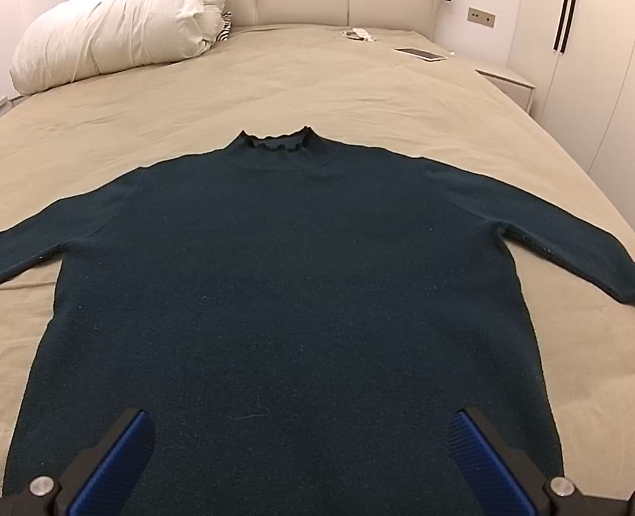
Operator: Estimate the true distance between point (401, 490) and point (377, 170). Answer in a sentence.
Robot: Going straight from point (401, 490) to point (377, 170) covers 37.5 cm.
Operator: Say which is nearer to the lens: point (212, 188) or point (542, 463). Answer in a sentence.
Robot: Out of point (212, 188) and point (542, 463), closest to the camera is point (542, 463).
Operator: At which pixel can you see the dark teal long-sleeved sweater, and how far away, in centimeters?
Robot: (295, 287), 31.0 cm
